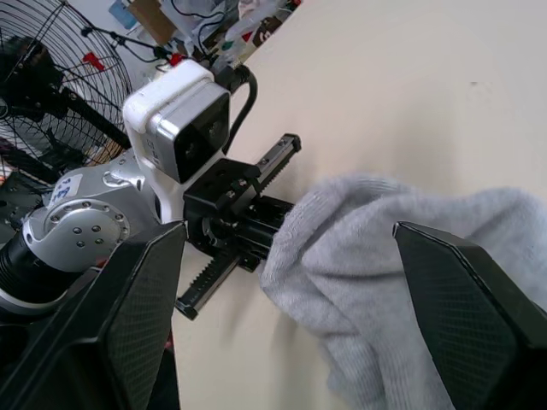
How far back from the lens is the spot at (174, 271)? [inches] Approx. 3.6 inches
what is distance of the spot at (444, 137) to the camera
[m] Approx. 0.207 metres
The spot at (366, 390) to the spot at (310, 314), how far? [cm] Approx. 3.7 centimetres
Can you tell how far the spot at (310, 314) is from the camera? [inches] Approx. 5.7 inches
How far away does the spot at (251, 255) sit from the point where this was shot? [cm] Approx. 21.1 centimetres
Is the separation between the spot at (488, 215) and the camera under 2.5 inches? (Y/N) N
